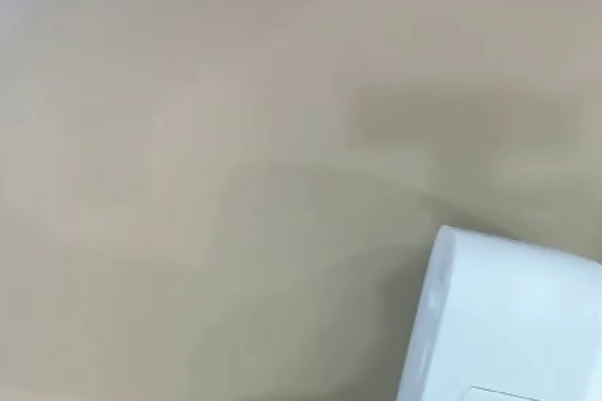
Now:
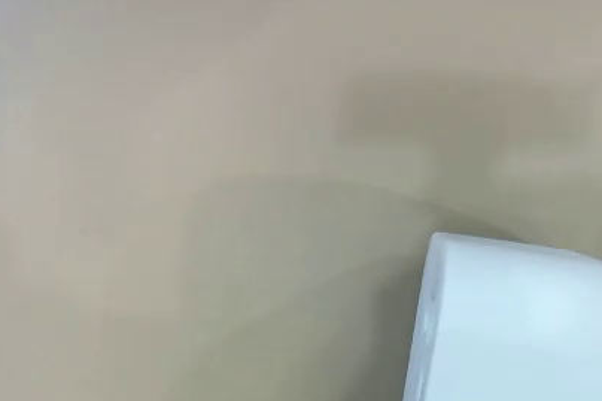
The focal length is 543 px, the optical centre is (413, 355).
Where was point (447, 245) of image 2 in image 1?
[455, 234]
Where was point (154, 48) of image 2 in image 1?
[200, 41]
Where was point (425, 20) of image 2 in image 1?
[448, 37]
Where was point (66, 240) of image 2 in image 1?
[103, 209]
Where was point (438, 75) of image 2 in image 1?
[456, 87]
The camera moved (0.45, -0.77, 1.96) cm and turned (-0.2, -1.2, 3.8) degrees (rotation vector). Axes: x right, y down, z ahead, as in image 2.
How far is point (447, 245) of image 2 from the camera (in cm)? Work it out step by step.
Match in image 1: (455, 234)
Lens distortion: small
Corrected for the turn = (455, 234) rotated by (0.2, 1.2, -3.8) degrees = (458, 229)
Disparity in y = 229 - 245 = -16 px
Pixels from centre = 229 - 355 = -126 px
Depth = (focal length * move down - pixels from centre * move ahead) / disparity = (543 * (-0.77) - (-126) * 1.96) / (-16) = (-418.11 - (-246.96)) / (-16) = -171.15 / (-16) = 10.7 cm
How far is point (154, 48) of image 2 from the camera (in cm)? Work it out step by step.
Match in image 1: (200, 41)
Lens distortion: too large to triangulate
Depth by eye ~ 14.4 cm
